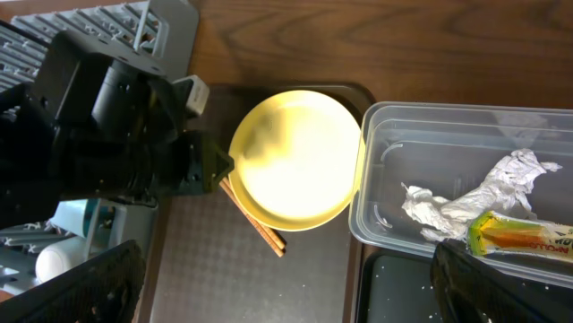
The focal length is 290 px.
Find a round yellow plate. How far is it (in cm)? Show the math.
Location: (293, 152)
Edges: (283, 230), (303, 90)
Apparent size = √((303 − 283)² + (230 − 90)²) = 141 px
True size ≈ 18.8 cm
Distance from the camera = focal length × true size ÷ apparent size = 290 × 18.8 ÷ 141 = 38.7 cm
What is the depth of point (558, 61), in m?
0.325
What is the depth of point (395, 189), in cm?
34.7
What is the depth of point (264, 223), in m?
0.379
